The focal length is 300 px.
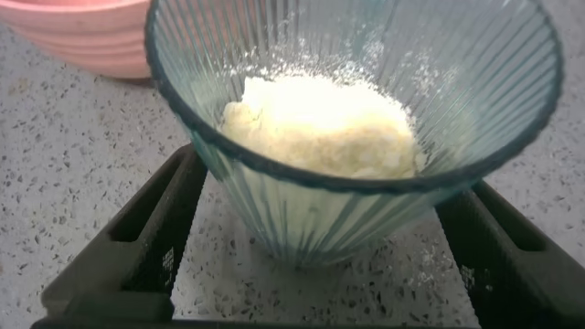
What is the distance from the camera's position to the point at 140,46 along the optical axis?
0.449 ft

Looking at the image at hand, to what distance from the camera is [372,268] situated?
0.467ft

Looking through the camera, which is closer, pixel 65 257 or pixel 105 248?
pixel 105 248

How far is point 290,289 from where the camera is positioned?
13.6 cm

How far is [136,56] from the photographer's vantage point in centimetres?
14.3

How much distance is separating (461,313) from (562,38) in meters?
0.235

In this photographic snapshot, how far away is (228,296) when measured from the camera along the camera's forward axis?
0.440ft

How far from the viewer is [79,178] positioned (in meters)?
0.158

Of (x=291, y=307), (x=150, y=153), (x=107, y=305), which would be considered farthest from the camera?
(x=150, y=153)

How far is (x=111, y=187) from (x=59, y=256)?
0.126 feet

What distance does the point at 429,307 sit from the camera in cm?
13.5

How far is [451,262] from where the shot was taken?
145 mm

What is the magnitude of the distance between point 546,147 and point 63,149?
285 mm

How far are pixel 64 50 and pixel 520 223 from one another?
188mm

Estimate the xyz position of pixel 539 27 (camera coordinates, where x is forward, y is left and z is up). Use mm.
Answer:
(67, -57, 32)

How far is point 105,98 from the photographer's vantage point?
18.4 centimetres

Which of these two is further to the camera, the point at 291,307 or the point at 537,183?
the point at 537,183

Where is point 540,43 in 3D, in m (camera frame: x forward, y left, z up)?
(0.066, -0.056, 0.028)

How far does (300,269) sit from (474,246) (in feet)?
0.251

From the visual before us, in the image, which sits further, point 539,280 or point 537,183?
point 537,183

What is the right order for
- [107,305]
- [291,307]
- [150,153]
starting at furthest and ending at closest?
[150,153]
[291,307]
[107,305]

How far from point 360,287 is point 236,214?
0.070 m

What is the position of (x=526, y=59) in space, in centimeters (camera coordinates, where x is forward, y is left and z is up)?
(6.9, -5.6, 2.5)
